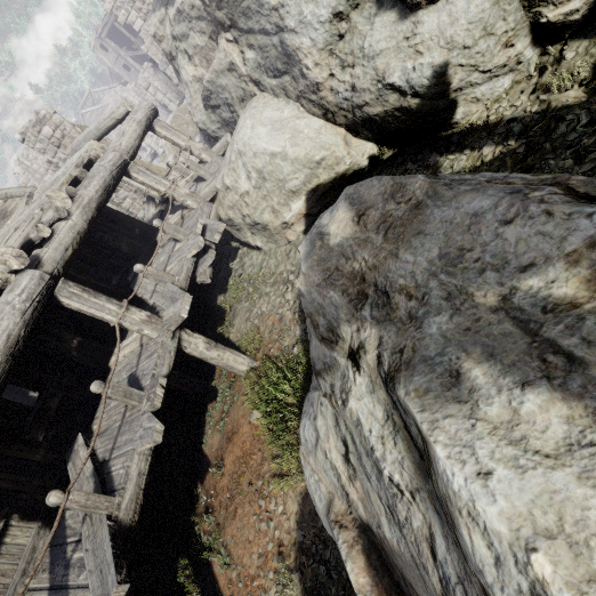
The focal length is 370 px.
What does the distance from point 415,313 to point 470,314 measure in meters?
0.37

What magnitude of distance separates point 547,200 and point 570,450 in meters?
1.11

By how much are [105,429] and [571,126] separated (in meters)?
8.23

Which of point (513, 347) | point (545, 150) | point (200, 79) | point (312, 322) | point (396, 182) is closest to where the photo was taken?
point (513, 347)

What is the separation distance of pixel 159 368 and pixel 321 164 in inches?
195

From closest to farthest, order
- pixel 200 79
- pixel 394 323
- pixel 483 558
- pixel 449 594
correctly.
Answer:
1. pixel 483 558
2. pixel 449 594
3. pixel 394 323
4. pixel 200 79

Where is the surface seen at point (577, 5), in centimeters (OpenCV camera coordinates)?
(362, -380, 493)

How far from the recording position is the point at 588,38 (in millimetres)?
5076

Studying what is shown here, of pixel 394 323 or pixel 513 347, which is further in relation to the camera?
pixel 394 323

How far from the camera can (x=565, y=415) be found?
4.20 ft

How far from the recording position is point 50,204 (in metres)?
6.67

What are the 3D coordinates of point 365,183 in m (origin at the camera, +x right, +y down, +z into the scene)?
(0.56, -0.95, 3.07)

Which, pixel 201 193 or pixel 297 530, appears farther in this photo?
pixel 201 193

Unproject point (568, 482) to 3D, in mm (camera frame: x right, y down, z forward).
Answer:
(845, 578, 1154)

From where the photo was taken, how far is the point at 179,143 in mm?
10675

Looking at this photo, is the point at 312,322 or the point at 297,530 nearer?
the point at 312,322

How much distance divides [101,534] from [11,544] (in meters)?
2.42

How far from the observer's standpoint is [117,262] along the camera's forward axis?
11.5 m

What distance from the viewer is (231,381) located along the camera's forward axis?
827 cm

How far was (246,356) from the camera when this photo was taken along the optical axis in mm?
7632

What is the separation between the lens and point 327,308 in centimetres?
296

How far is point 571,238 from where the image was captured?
1.54 metres

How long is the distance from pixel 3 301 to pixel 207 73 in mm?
7580
